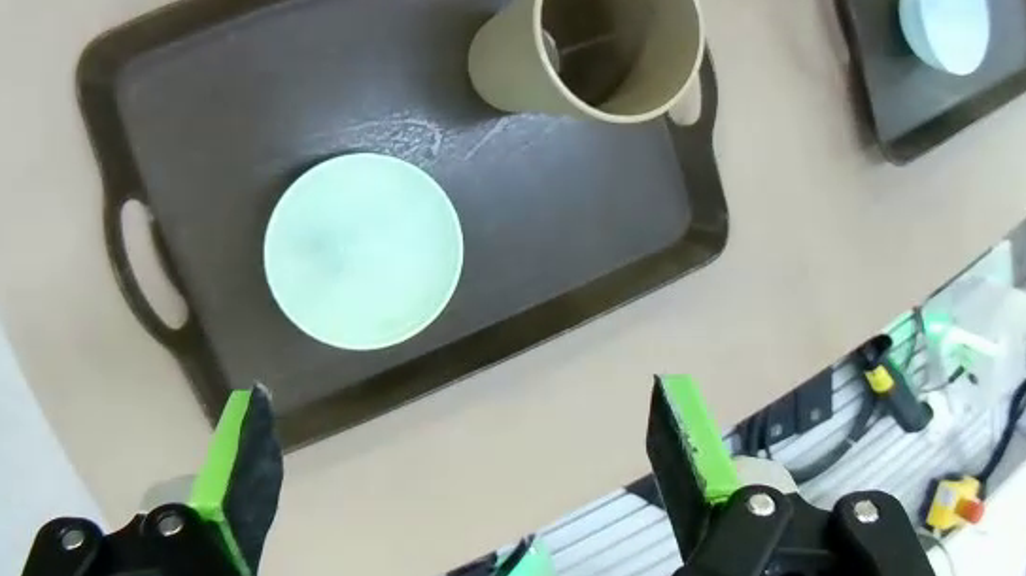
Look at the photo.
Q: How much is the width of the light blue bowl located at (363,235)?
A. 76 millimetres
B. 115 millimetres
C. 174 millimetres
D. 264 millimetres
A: B
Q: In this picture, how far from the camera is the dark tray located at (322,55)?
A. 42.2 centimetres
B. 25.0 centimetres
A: A
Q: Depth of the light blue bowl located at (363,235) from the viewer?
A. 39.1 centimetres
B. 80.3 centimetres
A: A
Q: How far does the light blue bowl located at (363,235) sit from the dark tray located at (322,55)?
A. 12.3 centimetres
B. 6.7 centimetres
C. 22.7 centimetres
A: A
